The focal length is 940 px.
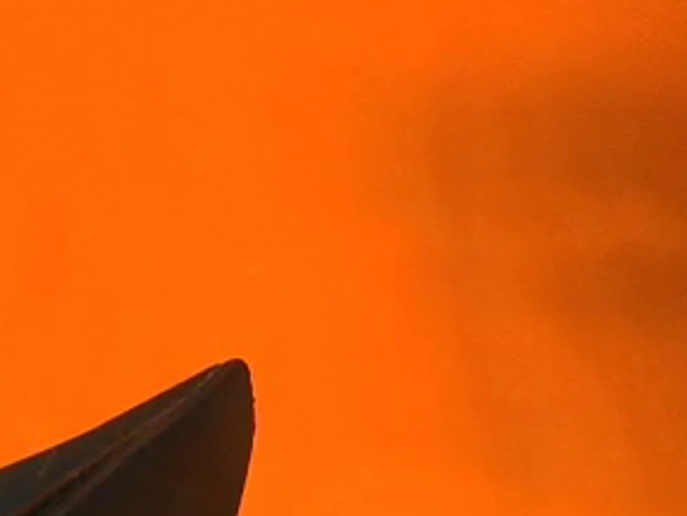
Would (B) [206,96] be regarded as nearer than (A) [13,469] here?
No

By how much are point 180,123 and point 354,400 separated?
0.074 meters

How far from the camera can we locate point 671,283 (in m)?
0.169

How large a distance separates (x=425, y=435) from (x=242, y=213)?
2.59 inches

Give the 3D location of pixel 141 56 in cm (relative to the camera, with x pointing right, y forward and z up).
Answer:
(-4.4, 22.2, 4.5)

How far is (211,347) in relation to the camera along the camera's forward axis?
244 millimetres

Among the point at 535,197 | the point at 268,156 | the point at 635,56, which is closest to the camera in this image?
the point at 635,56

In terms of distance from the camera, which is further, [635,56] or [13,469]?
[635,56]

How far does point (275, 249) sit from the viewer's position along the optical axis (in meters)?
0.221

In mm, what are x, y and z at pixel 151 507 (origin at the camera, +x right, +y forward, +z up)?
(-22, 116, -29)

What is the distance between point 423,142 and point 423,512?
0.298 feet

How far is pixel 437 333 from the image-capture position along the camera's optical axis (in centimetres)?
20.4

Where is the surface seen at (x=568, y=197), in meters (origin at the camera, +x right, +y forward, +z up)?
(0.043, 0.176, 0.012)

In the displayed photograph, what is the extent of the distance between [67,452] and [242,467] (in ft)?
0.140

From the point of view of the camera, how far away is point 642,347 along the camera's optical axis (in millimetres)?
178

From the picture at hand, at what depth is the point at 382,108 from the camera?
0.192m

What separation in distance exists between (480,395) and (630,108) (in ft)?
0.240

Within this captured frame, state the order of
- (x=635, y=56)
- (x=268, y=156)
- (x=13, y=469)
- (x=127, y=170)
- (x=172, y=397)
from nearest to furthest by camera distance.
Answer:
(x=13, y=469)
(x=172, y=397)
(x=635, y=56)
(x=268, y=156)
(x=127, y=170)

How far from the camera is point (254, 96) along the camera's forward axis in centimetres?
20.9

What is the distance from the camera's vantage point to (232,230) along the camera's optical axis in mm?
227

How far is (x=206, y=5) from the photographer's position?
0.207m

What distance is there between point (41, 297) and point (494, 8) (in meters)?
0.159

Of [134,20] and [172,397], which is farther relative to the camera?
[134,20]
